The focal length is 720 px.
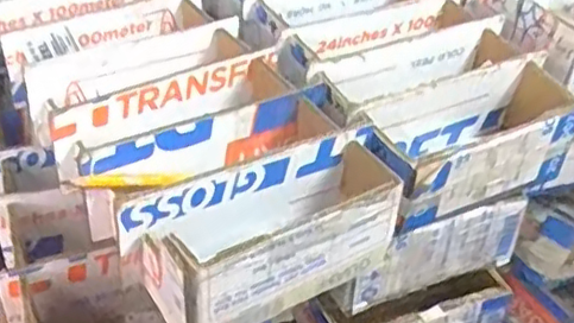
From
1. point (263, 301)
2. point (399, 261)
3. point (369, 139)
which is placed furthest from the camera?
point (399, 261)

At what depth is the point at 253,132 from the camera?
0.530m

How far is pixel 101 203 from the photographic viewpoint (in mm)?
485

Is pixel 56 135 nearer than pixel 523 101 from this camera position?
Yes

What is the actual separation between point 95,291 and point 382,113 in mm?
249

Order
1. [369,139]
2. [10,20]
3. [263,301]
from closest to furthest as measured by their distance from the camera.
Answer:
1. [263,301]
2. [369,139]
3. [10,20]

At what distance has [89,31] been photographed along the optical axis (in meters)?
0.627

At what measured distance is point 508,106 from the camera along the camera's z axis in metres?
0.608

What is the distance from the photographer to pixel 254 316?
17.64 inches

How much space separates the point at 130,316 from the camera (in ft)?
1.798

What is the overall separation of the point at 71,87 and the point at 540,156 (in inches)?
14.38

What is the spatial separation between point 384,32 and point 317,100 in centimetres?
13.8

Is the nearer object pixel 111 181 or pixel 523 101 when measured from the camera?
pixel 111 181

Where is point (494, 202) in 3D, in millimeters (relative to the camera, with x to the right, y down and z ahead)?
(162, 32, 564)

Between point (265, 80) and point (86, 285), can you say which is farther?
point (265, 80)

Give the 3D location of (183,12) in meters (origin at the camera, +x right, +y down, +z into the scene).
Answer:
(-0.097, -0.139, 0.676)

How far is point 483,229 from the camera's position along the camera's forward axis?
58.2cm

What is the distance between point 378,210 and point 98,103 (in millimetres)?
216

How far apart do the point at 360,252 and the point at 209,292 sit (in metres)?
0.115

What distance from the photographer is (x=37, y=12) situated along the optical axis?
0.656 meters

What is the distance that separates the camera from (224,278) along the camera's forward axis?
407 millimetres

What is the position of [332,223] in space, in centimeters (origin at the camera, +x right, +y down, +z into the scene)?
(2.7, 3.8, 43.6)

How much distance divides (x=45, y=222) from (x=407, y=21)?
1.178 ft
